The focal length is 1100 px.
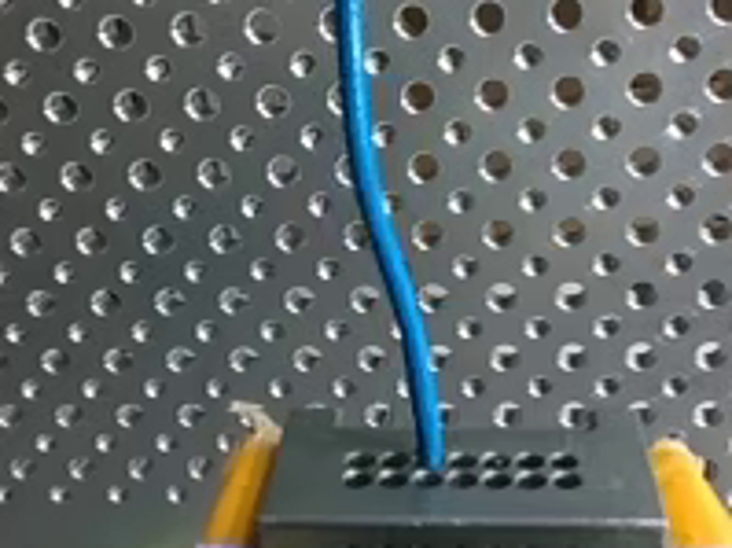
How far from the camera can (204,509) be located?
14.14 inches

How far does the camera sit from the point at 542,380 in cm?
32.1

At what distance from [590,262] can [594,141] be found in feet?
0.11

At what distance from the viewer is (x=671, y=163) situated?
0.929 ft

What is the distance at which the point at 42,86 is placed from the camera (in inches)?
12.08

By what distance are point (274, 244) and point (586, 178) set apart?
0.294 ft

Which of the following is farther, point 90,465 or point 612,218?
point 90,465

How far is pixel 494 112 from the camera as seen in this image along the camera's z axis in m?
0.29

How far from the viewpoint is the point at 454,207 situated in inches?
11.84

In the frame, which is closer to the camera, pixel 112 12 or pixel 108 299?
pixel 112 12

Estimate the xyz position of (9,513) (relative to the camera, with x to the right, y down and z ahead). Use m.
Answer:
(-0.117, 0.079, 0.373)

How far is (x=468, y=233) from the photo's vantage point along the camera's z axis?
30.2 centimetres

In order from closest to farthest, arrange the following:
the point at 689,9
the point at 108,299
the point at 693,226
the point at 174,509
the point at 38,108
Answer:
the point at 689,9 → the point at 693,226 → the point at 38,108 → the point at 108,299 → the point at 174,509

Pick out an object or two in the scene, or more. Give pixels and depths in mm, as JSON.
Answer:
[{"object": "dark connector", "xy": [461, 483], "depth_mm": 115}]

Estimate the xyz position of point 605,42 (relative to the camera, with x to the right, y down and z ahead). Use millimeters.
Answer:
(60, -58, 278)

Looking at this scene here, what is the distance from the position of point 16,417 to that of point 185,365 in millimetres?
61

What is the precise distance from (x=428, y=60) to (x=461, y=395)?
0.330 feet

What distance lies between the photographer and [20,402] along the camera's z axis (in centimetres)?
35.3
